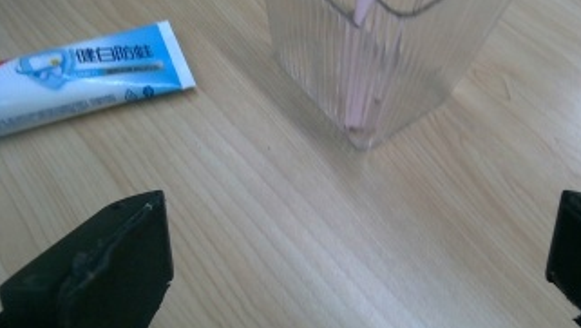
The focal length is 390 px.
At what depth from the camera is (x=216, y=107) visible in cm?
25.5

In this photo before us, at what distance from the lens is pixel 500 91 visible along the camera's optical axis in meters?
0.257

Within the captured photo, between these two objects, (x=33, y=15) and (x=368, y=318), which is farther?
(x=33, y=15)

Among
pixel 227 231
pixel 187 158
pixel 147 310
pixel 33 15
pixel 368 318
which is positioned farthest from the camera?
pixel 33 15

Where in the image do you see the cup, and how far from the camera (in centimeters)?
(388, 40), 15.4 centimeters

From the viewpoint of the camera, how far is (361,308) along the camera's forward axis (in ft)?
0.632

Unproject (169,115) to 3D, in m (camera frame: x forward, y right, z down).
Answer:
(0.254, -0.075, -0.030)

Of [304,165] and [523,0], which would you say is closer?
[304,165]

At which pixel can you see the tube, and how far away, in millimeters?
[57, 77], 237 millimeters

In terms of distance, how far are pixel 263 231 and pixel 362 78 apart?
9.5 cm

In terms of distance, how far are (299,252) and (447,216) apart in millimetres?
86

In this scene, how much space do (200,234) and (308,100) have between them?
107 mm

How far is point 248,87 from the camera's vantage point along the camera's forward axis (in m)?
0.262

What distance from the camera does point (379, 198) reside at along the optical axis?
0.727 ft

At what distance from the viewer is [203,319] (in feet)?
0.635

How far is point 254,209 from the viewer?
22.1cm

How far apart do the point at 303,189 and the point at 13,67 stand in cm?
17.7

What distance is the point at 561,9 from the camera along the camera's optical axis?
0.294m

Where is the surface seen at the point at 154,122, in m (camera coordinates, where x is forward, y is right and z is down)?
(0.251, -0.083, -0.025)
